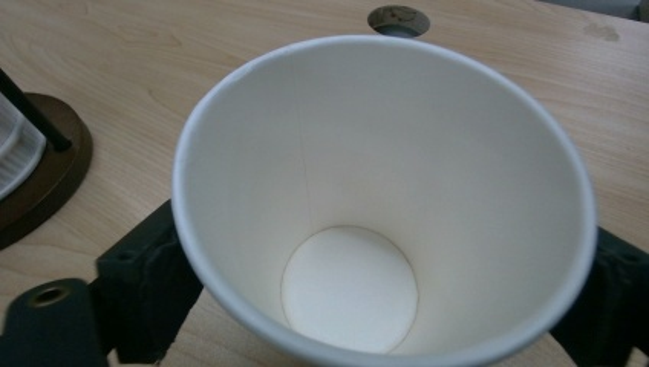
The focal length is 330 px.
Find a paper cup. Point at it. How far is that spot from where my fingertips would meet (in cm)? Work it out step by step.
Where the fingertips would meet: at (350, 202), depth ≈ 11.2 cm
Paper cup: at (383, 190), depth ≈ 10.8 cm
Ahead = object depth − fingertip depth = 10.8 − 11.2 = -0.4 cm
Right of the fingertips ≈ 1.0 cm
Down from the fingertips ≈ -0.4 cm
Total distance = √(ahead² + right² + down²) = √((-0.4)² + 1.0² + (-0.4)²) = 1.1 cm
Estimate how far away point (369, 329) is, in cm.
11.0
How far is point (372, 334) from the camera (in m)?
0.11
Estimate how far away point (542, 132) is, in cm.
6.5
